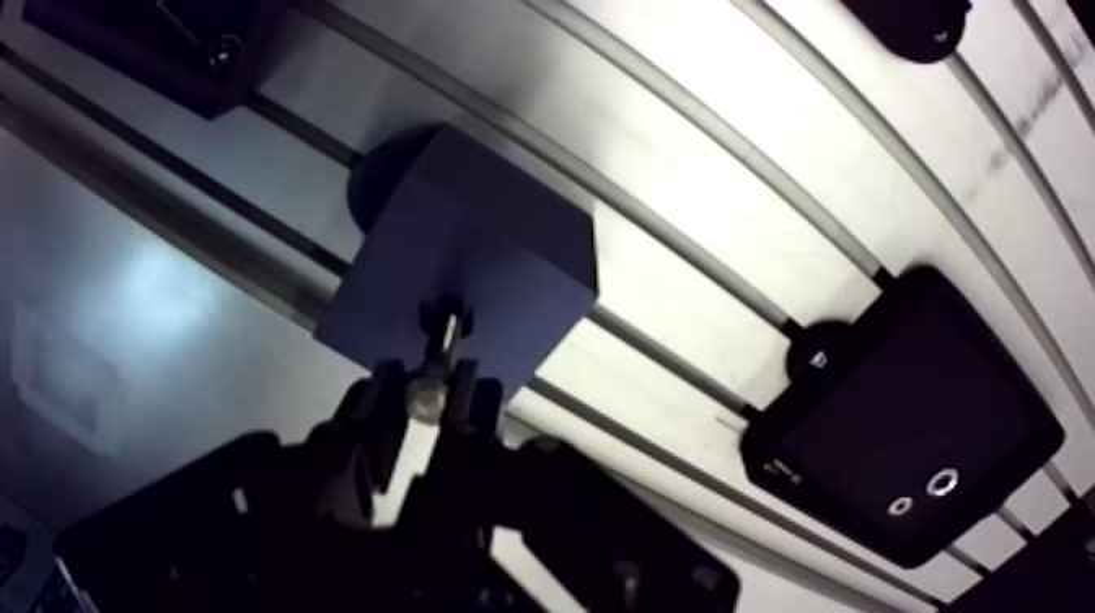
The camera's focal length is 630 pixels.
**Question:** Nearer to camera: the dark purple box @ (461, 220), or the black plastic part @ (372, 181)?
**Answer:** Comparing the dark purple box @ (461, 220) and the black plastic part @ (372, 181), the smaller distance from the camera belongs to the dark purple box.

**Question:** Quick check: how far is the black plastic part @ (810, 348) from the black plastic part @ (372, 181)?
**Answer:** A straight line from the black plastic part @ (810, 348) to the black plastic part @ (372, 181) would be 214 mm long.

